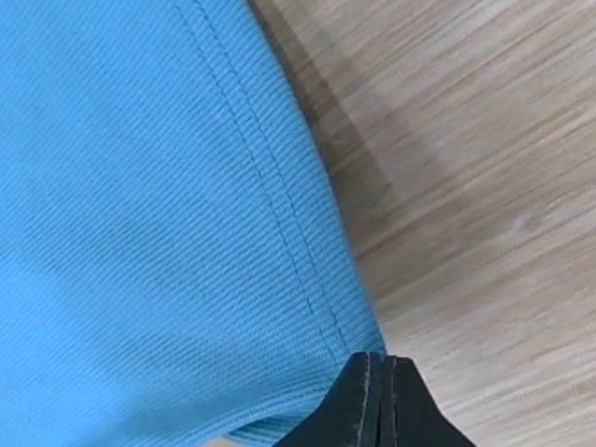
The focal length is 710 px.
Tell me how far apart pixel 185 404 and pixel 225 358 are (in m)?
0.024

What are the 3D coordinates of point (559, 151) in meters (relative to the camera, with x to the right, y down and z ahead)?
(0.059, -0.016, 0.155)

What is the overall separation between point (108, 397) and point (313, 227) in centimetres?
8.9

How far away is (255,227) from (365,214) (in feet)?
0.102

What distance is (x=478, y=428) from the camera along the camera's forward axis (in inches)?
7.25

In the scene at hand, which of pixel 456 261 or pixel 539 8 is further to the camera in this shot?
pixel 456 261

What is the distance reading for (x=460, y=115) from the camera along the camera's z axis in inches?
6.40

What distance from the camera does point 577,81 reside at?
0.150 m

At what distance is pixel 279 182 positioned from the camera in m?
0.159

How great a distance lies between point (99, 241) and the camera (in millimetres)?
184

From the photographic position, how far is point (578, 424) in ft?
0.564

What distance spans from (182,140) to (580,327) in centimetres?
10.5

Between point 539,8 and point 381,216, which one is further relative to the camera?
point 381,216

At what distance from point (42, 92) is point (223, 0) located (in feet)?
0.158

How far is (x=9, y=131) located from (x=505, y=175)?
0.120m

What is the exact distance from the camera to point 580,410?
0.560ft

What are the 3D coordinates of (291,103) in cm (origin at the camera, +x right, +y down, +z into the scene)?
(-0.1, -2.7, 16.7)

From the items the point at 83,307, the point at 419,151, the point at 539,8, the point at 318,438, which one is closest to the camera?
the point at 318,438

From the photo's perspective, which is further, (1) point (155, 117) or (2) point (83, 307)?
(2) point (83, 307)

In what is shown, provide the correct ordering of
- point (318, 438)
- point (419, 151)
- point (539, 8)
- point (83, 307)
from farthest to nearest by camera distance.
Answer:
point (83, 307), point (419, 151), point (539, 8), point (318, 438)

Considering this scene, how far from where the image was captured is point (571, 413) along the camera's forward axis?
6.77 inches

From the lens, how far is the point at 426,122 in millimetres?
166

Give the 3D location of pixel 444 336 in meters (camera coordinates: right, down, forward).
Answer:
(0.039, 0.030, 0.180)
